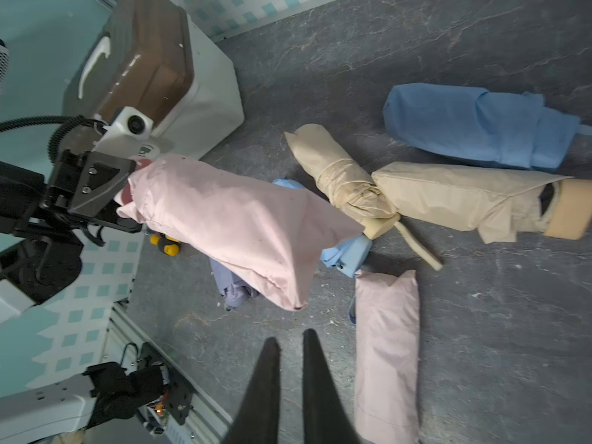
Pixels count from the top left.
The beige handle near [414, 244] lands on which side, left or right, if the image is flipped top-to-bottom?
right
If this image were split down the middle into two tiles, which tile would lack the beige handle, right or left?
left
